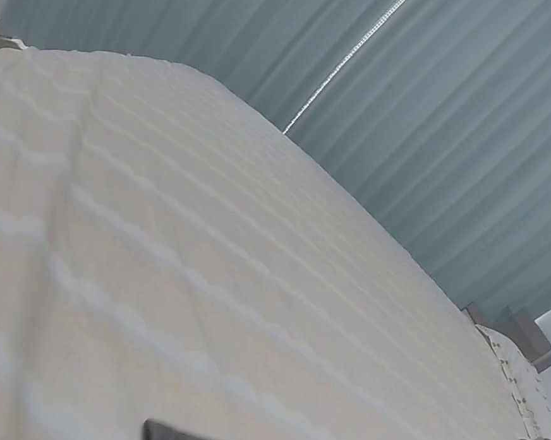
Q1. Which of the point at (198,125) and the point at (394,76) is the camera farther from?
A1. The point at (394,76) is the farther one.

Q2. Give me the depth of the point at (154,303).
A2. It's 0.21 meters away.

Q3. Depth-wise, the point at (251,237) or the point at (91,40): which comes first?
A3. The point at (251,237), it seems.

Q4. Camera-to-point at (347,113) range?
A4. Its depth is about 1.47 meters.

